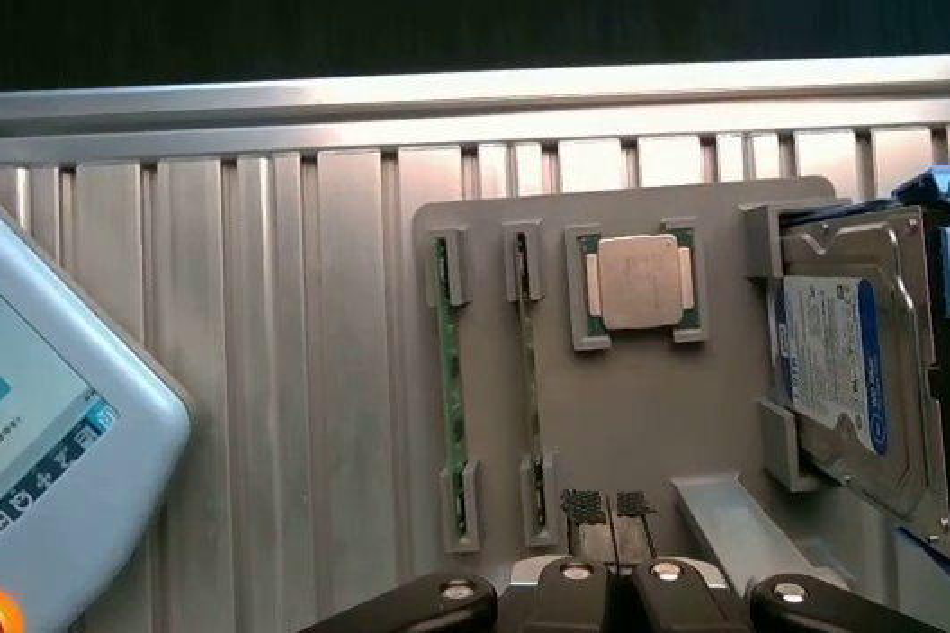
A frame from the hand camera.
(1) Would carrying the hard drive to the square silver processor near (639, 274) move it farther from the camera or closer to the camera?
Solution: farther
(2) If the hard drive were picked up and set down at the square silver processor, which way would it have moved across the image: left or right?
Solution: left
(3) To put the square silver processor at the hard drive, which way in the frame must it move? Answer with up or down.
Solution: down
